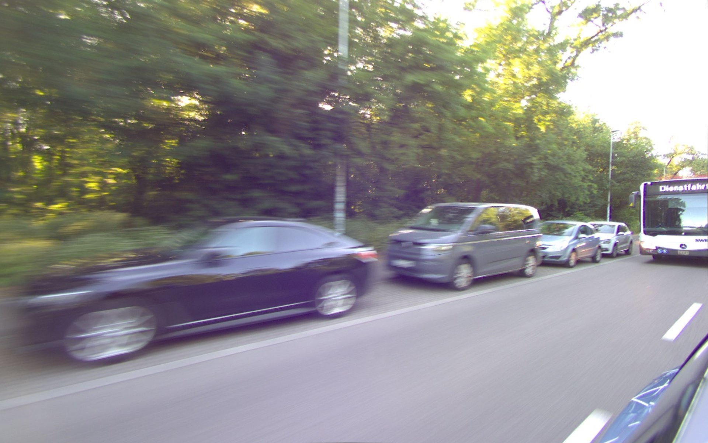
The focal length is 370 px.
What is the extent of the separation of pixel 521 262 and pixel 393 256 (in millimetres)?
3627

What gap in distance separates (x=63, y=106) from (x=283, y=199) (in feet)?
18.3

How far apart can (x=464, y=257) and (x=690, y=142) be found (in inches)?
3119

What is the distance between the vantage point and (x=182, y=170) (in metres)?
9.58

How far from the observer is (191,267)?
4244 mm

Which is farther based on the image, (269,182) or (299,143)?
(269,182)

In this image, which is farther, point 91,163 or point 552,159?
point 552,159

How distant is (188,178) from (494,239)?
778 cm

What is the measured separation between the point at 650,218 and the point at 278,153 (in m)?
15.0

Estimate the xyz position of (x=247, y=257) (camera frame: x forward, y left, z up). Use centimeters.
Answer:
(464, 129, -49)

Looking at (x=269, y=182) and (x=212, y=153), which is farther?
(x=269, y=182)

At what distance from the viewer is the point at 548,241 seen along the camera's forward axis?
11792 mm

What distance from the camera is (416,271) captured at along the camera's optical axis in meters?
7.95

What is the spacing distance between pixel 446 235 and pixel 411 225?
127 centimetres

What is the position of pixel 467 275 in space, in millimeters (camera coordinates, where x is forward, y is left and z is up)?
(7908, -2549, -1208)

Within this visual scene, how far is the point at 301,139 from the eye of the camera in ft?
38.2

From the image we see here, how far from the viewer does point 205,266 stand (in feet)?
14.2

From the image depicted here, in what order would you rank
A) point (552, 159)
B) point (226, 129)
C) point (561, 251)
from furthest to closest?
point (552, 159) → point (561, 251) → point (226, 129)

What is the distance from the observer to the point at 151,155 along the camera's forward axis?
825cm

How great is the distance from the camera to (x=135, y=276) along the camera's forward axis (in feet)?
12.9

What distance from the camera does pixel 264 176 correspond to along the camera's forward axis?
996 cm

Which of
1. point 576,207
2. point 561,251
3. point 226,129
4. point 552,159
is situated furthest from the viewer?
point 576,207

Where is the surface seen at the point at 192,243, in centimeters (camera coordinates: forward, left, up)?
(464, 199, -32)
